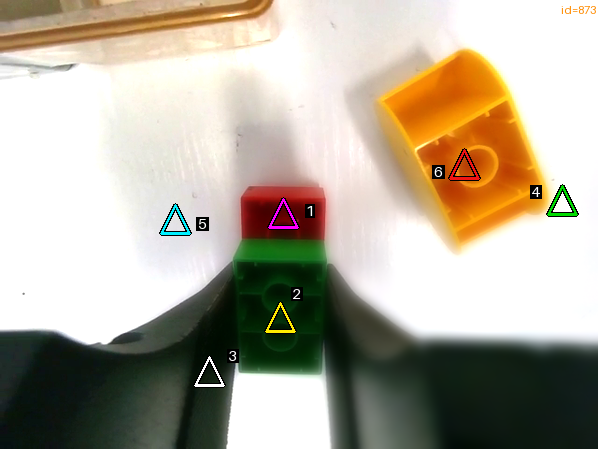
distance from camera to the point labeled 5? roughly 16.3 cm
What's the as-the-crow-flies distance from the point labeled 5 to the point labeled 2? roughly 7.1 cm
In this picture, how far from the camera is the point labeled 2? roughly 12.5 cm
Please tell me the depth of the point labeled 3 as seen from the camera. roughly 8.9 cm
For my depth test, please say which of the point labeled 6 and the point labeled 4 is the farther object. the point labeled 4
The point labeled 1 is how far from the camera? roughly 13.8 cm
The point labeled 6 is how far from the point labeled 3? roughly 10.0 cm
